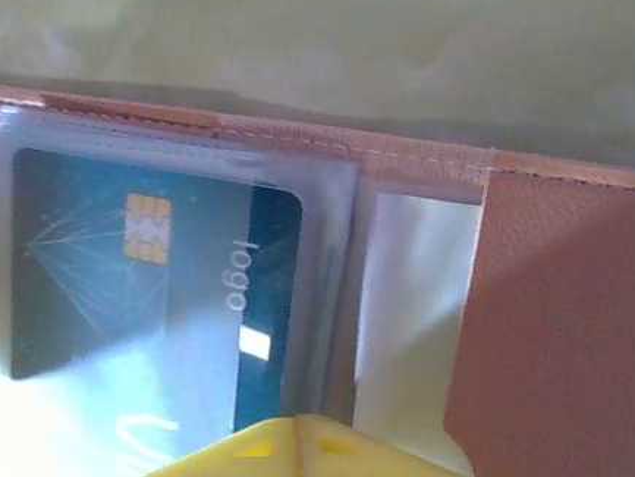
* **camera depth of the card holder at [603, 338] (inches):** 3
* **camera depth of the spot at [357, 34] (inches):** 4
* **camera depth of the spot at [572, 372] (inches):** 3
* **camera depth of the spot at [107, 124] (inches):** 4
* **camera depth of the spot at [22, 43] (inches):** 4
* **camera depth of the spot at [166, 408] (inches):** 4
